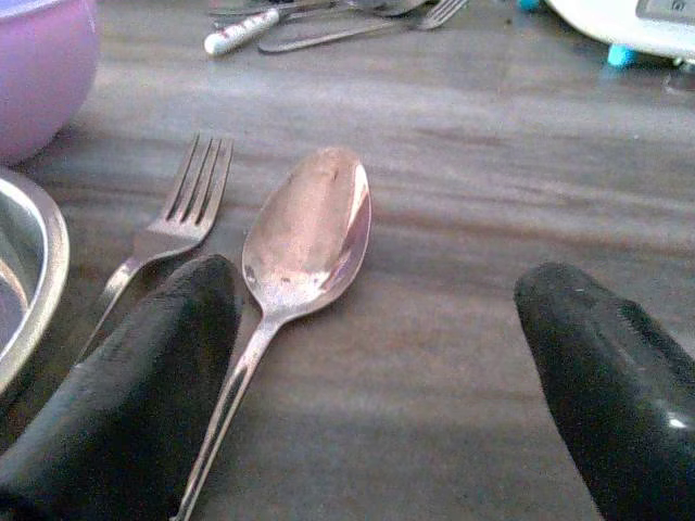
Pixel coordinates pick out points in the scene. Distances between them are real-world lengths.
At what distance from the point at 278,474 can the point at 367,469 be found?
0.065 ft

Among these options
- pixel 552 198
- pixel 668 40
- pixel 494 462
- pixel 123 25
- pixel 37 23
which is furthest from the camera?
pixel 123 25

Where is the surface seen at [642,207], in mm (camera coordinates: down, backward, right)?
(-19, -170, 119)

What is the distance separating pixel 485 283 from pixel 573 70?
0.703ft

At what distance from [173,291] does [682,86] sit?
1.051ft

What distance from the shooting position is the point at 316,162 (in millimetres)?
156

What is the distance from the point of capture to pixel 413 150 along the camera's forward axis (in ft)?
0.638

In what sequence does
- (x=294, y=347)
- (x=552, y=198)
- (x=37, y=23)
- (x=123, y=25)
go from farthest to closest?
(x=123, y=25) → (x=552, y=198) → (x=37, y=23) → (x=294, y=347)

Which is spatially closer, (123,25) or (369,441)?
(369,441)

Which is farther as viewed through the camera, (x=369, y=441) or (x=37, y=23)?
(x=37, y=23)

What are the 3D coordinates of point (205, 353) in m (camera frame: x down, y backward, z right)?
(0.018, -0.079, -0.025)

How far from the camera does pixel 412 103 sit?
23.0cm

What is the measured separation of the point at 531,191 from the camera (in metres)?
0.175

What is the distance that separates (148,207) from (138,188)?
1.3cm

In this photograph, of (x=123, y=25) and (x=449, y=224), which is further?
(x=123, y=25)

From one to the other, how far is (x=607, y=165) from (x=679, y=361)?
0.522 feet

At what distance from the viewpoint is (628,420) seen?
0.203ft

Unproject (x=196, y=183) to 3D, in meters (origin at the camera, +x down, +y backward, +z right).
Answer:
(-0.028, -0.169, -0.058)

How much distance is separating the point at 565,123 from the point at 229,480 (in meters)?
0.222

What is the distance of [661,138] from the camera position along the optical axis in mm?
213

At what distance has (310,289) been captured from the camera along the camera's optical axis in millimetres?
129

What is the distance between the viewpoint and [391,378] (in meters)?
0.113

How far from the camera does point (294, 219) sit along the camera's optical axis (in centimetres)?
14.3
